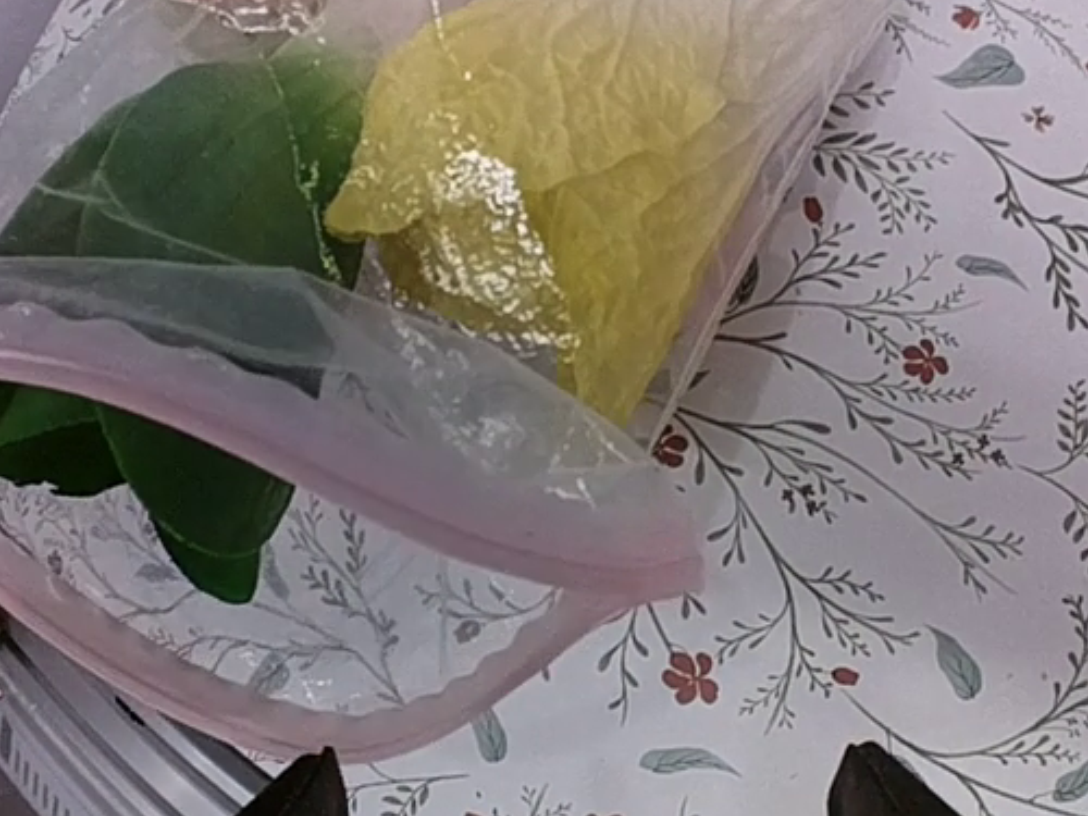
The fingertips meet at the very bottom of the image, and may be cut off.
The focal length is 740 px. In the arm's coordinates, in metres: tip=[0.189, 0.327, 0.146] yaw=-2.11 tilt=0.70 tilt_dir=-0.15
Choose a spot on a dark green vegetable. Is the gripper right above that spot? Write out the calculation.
Dark green vegetable: pixel (214, 166)
Going straight down, the gripper lands at: (722, 659)
Error right in the image ≈ -0.082 m
Error up in the image ≈ 0.116 m
Image right, in the arm's axes = (cos(yaw), sin(yaw)) = (cos(-2.11), sin(-2.11)) = (-0.513, -0.858)
Image up, in the arm's axes = (-sin(yaw), cos(yaw)) = (0.858, -0.513)
Move = error right · image right + error up · image up = -0.082 · (-0.513, -0.858) + 0.116 · (0.858, -0.513) = (0.142, 0.011) m
Target = tip + move = (0.189, 0.327) + (0.142, 0.011) = (0.331, 0.338) m
Distance to move = √(0.142² + 0.011²) = 0.142 m
Lined up (within 0.02 m)? 0.142 ≥ 0.02, so no
